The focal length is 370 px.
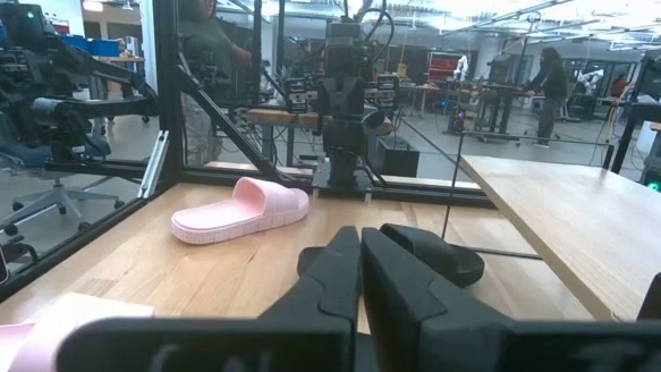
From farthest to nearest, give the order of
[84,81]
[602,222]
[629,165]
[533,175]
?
[629,165], [84,81], [533,175], [602,222]

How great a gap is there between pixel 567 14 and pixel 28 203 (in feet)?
15.865

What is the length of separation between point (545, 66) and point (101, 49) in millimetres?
4339

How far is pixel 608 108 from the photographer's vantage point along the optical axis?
3899 mm

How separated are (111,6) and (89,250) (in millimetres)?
4103

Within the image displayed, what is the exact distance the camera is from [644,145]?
11.658 feet

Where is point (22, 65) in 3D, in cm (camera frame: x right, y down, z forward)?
(-60.8, -23.8, 71.6)

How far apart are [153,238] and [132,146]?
3411mm

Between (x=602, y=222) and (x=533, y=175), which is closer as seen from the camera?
(x=602, y=222)

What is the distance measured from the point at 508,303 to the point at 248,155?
0.532 meters

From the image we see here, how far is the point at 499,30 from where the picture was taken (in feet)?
12.105

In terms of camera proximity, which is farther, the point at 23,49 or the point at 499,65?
the point at 499,65

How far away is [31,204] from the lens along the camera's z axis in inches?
93.24

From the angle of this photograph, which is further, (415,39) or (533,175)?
(415,39)

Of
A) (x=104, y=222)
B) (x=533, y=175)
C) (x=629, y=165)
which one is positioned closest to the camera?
(x=533, y=175)

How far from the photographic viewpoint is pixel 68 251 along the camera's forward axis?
0.471m

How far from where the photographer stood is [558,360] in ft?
0.116

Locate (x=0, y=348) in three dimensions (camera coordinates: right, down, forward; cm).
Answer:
(-26.1, 12.9, 28.4)

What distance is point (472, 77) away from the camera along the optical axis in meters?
3.833

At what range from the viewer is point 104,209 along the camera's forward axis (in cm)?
251.8

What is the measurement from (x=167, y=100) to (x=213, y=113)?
93 millimetres

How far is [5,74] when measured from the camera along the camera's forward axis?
695 millimetres

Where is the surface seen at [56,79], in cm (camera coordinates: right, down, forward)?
(-57.8, -22.3, 76.5)
